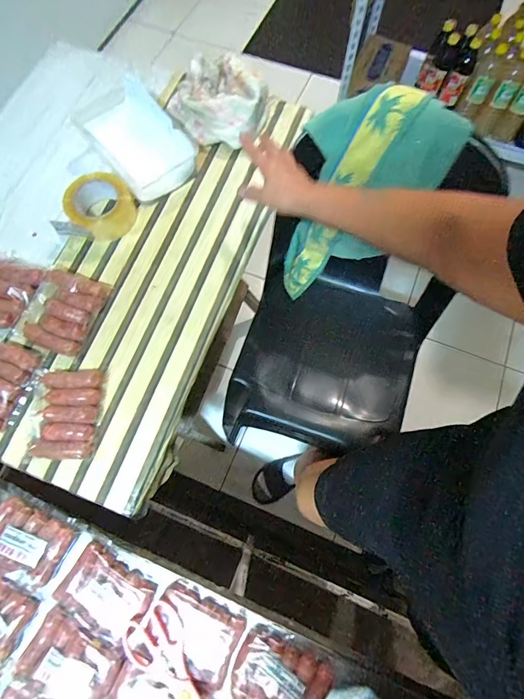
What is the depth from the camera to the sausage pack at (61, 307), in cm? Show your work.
Edge pixels: (81, 275), (50, 352)
True span across the view ≈ 13.8 cm
Span in the image = √((81 - 50)² + (352 - 275)²) = 83 px
Focal length ≈ 370 px
Depth = focal length × true span / span in the image = 370 × 13.8 / 83 = 61.5 cm
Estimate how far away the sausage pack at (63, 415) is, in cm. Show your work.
Edge pixels: (75, 370), (60, 460)
True span across the view ≈ 14.0 cm
Span in the image = √((75 - 60)² + (460 - 370)²) = 91 px
Depth = focal length × true span / span in the image = 370 × 14.0 / 91 = 56.9 cm
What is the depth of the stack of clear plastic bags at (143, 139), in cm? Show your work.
Edge pixels: (100, 96), (177, 189)
True span across the view ≈ 23.1 cm
Span in the image = √((177 - 100)² + (189 - 96)²) = 121 px
Depth = focal length × true span / span in the image = 370 × 23.1 / 121 = 70.6 cm
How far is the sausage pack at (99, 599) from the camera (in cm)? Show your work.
Edge pixels: (72, 567), (142, 616)
True span across the view ≈ 12.7 cm
Span in the image = √((142 - 72)² + (616 - 567)²) = 85 px
Depth = focal length × true span / span in the image = 370 × 12.7 / 85 = 55.3 cm
